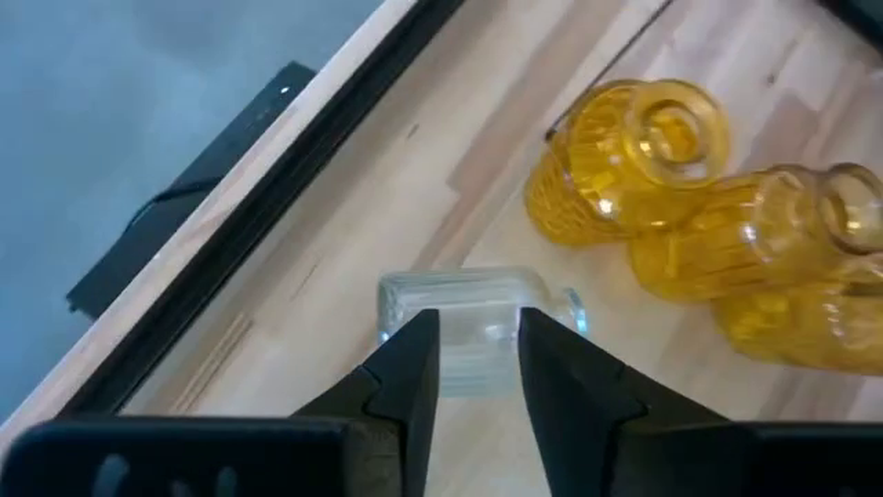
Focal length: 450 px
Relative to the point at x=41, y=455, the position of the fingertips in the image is higher.
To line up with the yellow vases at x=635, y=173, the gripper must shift right.
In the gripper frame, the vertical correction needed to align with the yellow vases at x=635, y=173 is 0.025 m up.
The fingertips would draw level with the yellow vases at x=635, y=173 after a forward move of 0.078 m.
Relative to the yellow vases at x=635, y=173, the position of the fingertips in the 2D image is lower.
